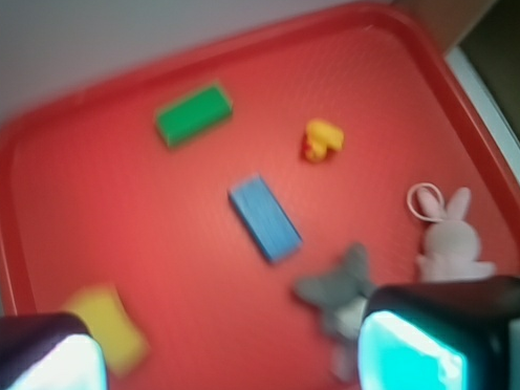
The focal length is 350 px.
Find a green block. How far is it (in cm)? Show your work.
Position in the image: (207, 107)
Endpoints: (161, 131), (225, 97)
Span in the image = √((225 − 161)² + (131 − 97)²) = 72 px
True span ≈ 6.6 cm
Depth = focal length × true span / span in the image = 350 × 6.6 / 72 = 32.1 cm
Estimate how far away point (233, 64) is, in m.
0.33
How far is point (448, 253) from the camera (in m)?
0.27
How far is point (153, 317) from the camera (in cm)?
28.0
